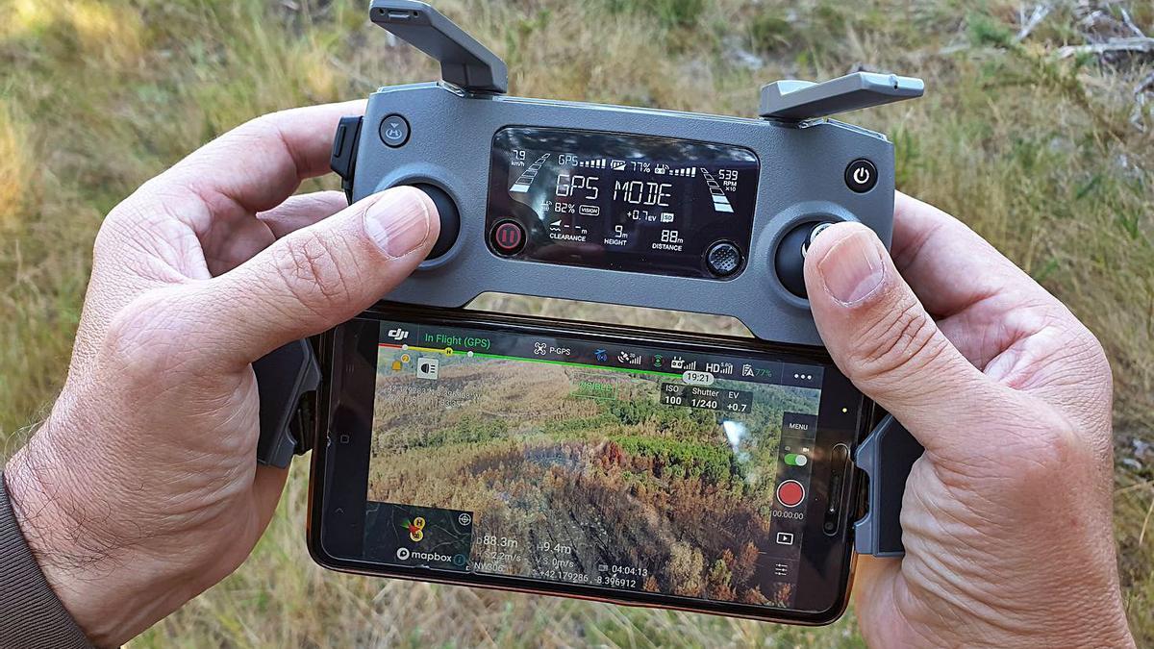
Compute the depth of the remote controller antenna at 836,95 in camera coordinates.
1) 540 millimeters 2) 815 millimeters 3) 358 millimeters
3
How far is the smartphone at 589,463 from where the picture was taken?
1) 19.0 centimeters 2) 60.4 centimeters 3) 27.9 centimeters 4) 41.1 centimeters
4
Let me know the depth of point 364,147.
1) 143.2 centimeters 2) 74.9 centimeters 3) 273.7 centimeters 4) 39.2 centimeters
4
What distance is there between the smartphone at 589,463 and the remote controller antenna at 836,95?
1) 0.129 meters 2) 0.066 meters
1
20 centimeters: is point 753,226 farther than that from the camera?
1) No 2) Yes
2
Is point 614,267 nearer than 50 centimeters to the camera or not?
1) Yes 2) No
1
